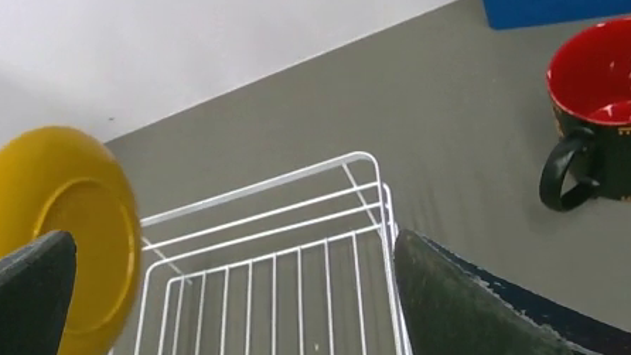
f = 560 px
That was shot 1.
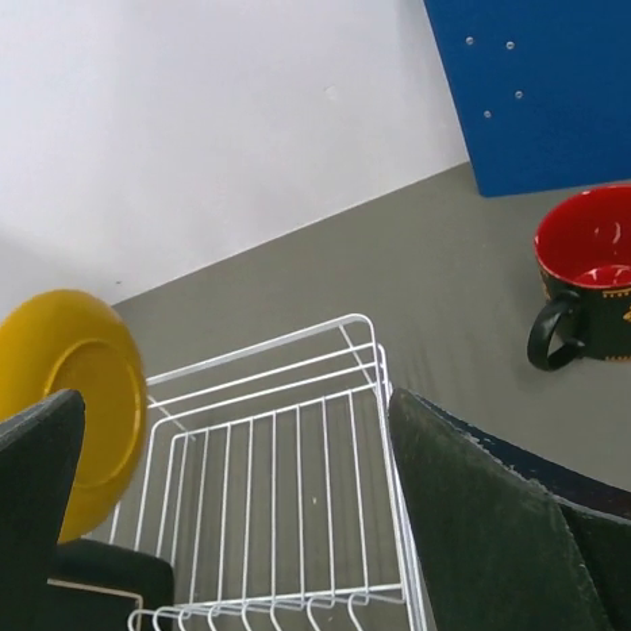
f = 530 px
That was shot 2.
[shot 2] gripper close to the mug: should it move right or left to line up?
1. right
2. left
1.
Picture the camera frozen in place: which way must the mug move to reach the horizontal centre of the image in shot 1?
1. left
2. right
1.
